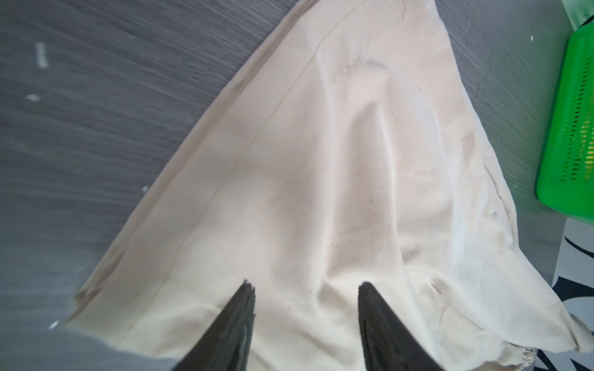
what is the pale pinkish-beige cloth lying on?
a dark grey wood-grain surface

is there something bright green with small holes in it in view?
yes, there is

What's the depth to the spot at (221,321)? In cm, please.
6.9

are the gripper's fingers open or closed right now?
open

